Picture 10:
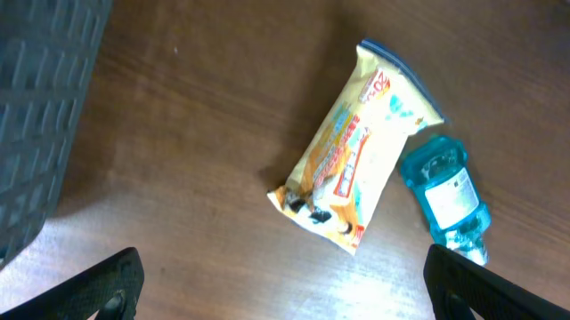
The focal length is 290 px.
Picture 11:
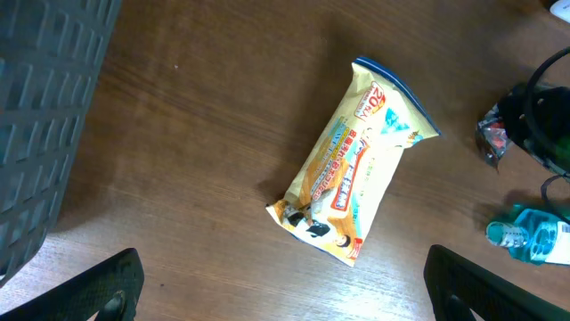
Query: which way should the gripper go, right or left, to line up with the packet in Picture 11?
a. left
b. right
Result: b.
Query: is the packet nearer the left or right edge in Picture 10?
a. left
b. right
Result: b.
